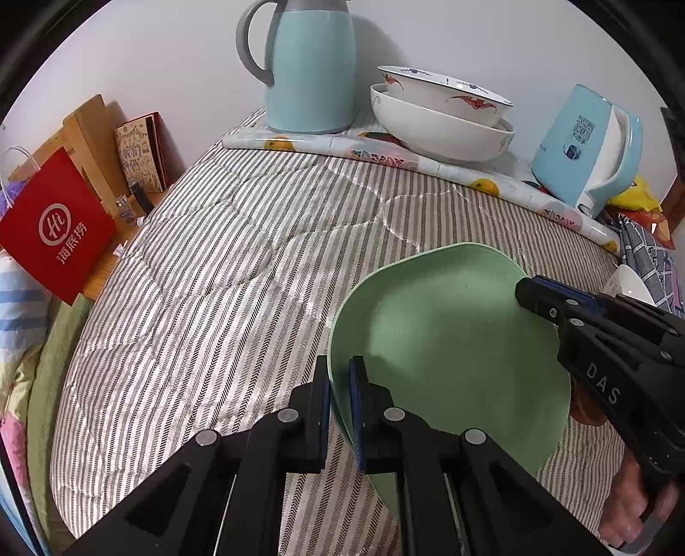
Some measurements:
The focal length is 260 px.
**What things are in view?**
A green plate, a striped quilted cloth, stacked white bowls, a blue pitcher with a grey handle, a light blue mug-like item, a red bag and black grippers.

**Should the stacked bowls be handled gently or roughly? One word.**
Gently

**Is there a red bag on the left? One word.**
Yes

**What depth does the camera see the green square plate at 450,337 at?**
That's 0.149 m.

